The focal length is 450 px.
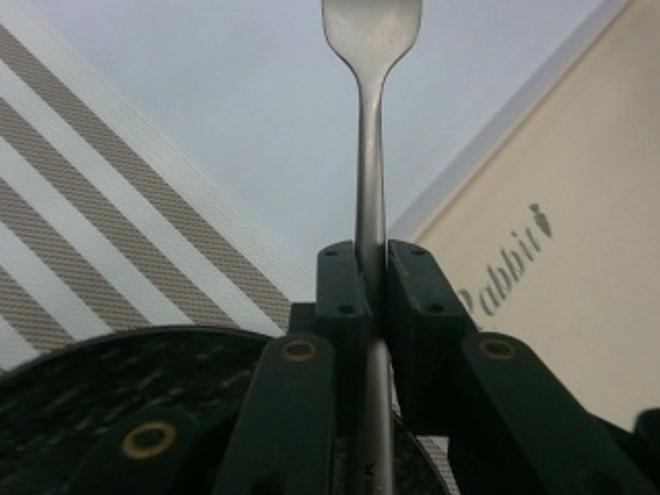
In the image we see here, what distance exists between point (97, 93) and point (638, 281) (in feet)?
0.984

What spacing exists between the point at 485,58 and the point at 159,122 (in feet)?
0.656

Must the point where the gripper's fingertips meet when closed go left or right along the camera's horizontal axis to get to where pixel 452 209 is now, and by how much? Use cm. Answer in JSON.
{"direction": "right", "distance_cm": 5.3}

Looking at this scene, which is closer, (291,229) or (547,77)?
(291,229)

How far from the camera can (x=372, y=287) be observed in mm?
92

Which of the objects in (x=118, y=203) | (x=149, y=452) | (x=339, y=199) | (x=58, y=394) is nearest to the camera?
(x=149, y=452)

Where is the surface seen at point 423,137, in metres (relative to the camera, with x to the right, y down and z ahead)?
(0.052, -0.061, 0.246)

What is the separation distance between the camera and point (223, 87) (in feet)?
0.727

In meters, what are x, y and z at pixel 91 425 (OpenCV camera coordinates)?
(-0.079, 0.059, 0.148)

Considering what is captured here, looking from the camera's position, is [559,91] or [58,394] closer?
[58,394]

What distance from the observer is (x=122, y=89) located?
0.678ft

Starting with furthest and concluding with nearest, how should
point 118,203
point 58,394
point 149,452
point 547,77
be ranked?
point 547,77 → point 118,203 → point 58,394 → point 149,452

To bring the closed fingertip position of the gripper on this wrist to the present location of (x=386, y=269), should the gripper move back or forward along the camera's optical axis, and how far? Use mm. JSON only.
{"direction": "back", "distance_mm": 20}

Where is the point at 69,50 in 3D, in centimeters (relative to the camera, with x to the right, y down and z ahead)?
(-12.0, -9.0, 20.5)

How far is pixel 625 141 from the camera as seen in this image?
0.288 metres

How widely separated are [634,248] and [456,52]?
158 millimetres

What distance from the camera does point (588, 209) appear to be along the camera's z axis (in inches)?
10.23

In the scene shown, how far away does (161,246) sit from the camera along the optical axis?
0.622 ft

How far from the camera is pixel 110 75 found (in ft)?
0.679

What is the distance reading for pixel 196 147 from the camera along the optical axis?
208 millimetres

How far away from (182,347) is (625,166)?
0.283 meters

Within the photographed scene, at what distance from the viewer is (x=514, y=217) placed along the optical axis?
0.795ft

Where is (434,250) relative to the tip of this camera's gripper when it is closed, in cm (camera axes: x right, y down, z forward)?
(4.1, -0.6, 10.8)

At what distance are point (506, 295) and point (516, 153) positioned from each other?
87 mm

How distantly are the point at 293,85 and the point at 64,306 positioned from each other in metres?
0.149

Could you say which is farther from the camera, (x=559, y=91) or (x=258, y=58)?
(x=559, y=91)

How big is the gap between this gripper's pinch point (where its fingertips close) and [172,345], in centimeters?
8.3
